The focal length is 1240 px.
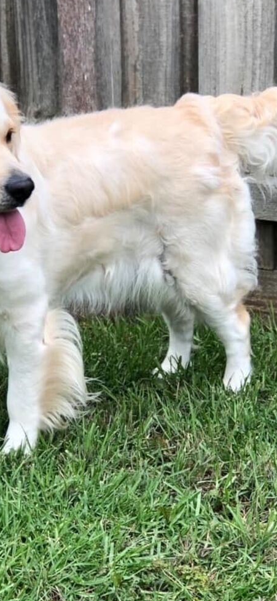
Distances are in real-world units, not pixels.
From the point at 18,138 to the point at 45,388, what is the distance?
774 mm

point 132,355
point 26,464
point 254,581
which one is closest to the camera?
point 254,581

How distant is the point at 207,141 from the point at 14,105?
0.78 meters

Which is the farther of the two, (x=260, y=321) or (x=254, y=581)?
(x=260, y=321)

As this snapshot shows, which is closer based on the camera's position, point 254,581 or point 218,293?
point 254,581

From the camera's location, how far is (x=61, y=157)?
3.99m

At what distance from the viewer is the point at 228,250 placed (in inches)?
169

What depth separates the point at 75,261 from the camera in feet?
13.3

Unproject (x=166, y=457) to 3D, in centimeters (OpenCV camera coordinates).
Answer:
(8, 47, 372)

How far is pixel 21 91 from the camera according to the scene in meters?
4.91

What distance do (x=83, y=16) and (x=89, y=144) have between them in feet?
2.69

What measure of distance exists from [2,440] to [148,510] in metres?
0.72

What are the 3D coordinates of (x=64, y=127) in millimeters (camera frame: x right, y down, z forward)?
(-243, -571, 4105)

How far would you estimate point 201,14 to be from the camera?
184 inches

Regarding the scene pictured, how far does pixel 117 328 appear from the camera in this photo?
15.8ft

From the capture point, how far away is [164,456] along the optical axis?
3721 millimetres

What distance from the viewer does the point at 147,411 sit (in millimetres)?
4006

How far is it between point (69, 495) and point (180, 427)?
541mm

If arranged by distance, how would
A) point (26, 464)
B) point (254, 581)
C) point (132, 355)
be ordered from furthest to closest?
1. point (132, 355)
2. point (26, 464)
3. point (254, 581)

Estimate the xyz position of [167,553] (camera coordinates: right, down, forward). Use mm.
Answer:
(76, 650, 3187)

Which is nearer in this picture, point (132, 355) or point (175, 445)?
point (175, 445)

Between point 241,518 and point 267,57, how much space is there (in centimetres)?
201

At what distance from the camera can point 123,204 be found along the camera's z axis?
4072mm
